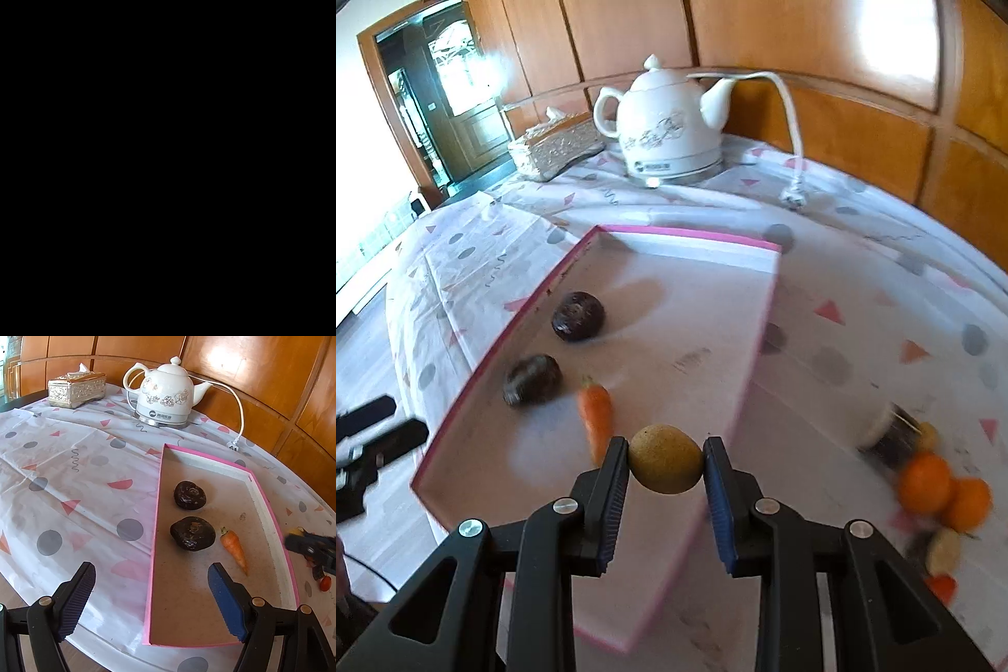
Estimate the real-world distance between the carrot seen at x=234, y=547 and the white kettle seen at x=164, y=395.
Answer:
Close to 0.371 m.
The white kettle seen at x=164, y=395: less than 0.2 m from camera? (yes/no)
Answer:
No.
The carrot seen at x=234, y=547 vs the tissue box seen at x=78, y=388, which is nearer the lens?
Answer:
The carrot, by the look of it.
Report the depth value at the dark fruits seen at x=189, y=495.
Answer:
I'd estimate 0.239 m.
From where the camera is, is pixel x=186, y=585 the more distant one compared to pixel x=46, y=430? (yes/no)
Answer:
No.
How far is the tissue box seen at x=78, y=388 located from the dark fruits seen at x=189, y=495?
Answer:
Approximately 0.466 m.
